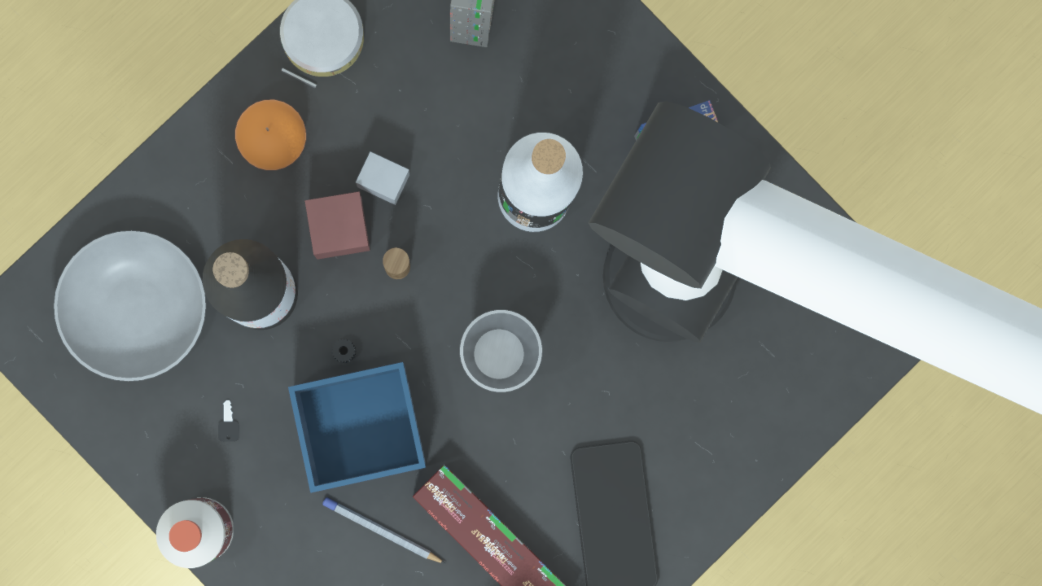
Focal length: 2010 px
| camera range to the block located at <383, 178> (cm) | 205 |
| the cup measured width (cm) | 8 |
| point-to-point distance the bowl located at <129, 305>–the driver bit located at <299, 77> (cm) | 29 |
| width (the bowl) (cm) | 15 |
| 3D distance between the cup located at <501, 351> and the block located at <383, 178> (cm) | 22 |
